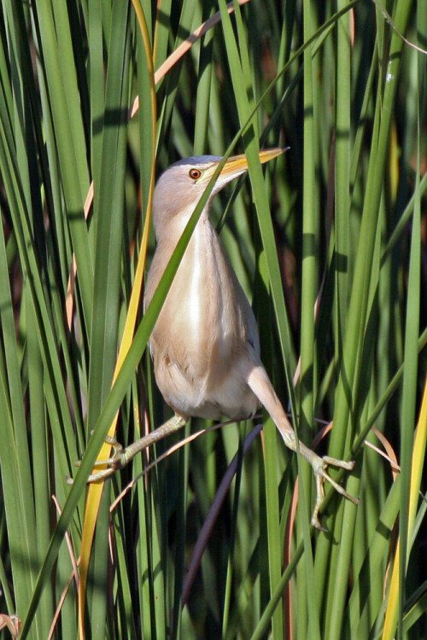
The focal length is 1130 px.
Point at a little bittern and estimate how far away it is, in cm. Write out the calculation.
Pixel: (207, 322)
Opposite edges: (177, 164), (315, 525)
Apparent size = √((315 - 177)² + (525 - 164)²) = 386 px
Real size ≈ 24.0 cm
Distance from the camera = focal length · real size / apparent size = 1130 · 24.0 / 386 = 70.3 cm
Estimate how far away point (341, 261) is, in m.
0.562
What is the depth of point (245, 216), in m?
0.709
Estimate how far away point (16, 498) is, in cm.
59.8
